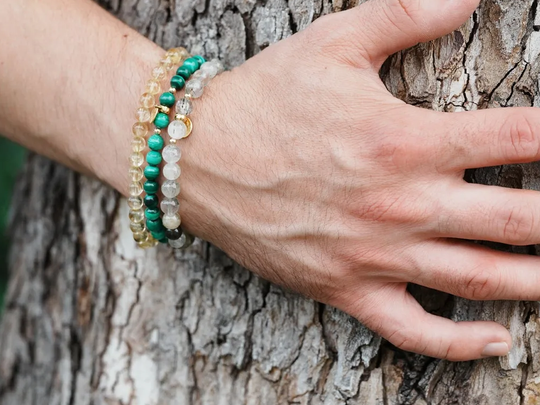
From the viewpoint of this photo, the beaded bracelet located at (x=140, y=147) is 42.7 cm away.
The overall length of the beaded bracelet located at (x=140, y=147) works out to 7.6 cm.
